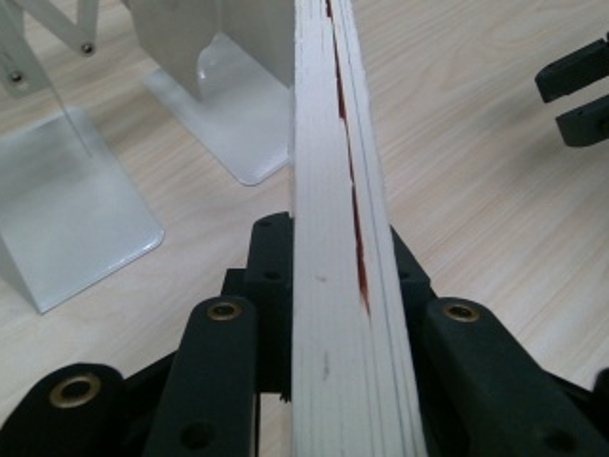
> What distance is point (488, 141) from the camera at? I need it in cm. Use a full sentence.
In this image, the depth of point (488, 141) is roughly 32.3 centimetres.
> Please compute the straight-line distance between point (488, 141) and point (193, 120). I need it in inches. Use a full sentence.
The distance of point (488, 141) from point (193, 120) is about 8.9 inches.
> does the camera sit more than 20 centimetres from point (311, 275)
No.
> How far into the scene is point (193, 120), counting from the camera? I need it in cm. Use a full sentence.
The camera sees point (193, 120) at a depth of 30.5 centimetres.
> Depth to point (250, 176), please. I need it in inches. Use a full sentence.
From the viewpoint of this photo, point (250, 176) is 11.3 inches away.
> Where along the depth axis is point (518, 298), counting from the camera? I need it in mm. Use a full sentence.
Point (518, 298) sits 265 millimetres from the camera.
